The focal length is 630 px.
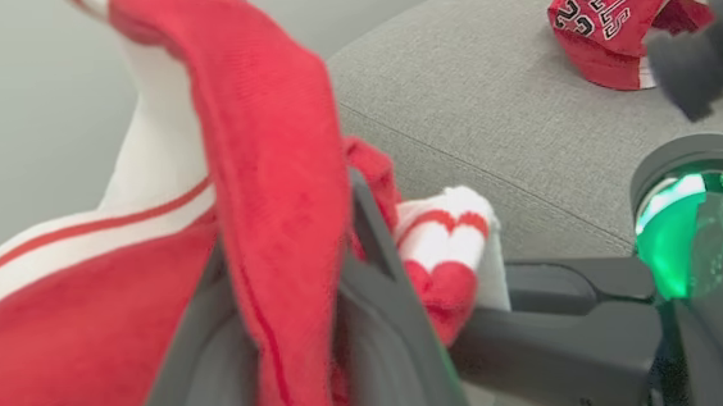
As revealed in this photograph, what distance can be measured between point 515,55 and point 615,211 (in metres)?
0.189

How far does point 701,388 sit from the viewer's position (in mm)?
135

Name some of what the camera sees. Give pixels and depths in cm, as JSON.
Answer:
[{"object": "seat", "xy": [472, 96], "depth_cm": 52.8}]

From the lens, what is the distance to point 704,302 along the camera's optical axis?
151 millimetres

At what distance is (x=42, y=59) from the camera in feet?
2.063

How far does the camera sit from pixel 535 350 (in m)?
0.137

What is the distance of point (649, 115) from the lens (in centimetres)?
48.1

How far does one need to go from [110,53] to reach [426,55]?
0.365 meters

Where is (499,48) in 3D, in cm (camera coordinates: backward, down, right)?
(-57.3, -14.3, 12.7)

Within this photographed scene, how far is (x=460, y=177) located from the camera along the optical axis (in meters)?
0.493

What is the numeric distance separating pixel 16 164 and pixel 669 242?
2.204ft

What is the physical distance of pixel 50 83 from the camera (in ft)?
2.125

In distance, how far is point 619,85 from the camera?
503 mm

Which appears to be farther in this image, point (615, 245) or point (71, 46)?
point (71, 46)

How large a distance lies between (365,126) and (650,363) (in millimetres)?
434

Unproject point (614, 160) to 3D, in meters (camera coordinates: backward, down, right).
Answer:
(-0.456, -0.031, 0.180)
